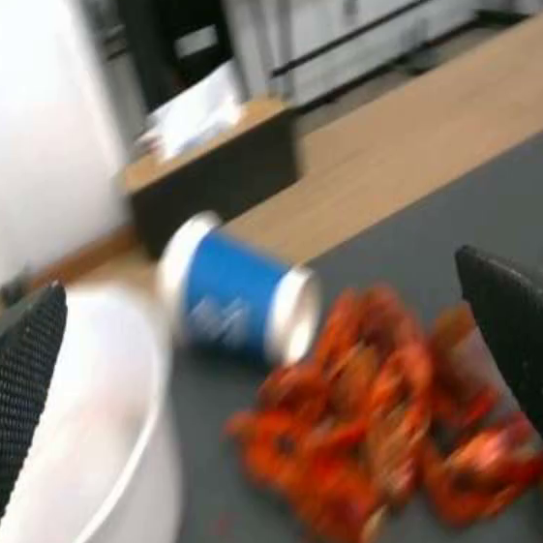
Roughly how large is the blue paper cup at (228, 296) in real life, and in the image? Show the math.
True size ≈ 13.7 cm
Edges: (162, 257), (310, 344)
Apparent size = √((310 − 162)² + (344 − 257)²) = 172 px
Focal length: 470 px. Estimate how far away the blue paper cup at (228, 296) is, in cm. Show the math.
Distance = focal length × true size ÷ apparent size = 470 × 13.7 ÷ 172 = 37.4 cm
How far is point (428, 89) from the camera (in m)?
0.711
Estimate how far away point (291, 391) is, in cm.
34.1
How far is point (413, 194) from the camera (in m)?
0.526
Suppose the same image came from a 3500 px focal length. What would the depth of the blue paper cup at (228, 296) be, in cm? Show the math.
Distance = focal length × true size ÷ apparent size = 3500 × 13.7 ÷ 172 = 278.8 cm
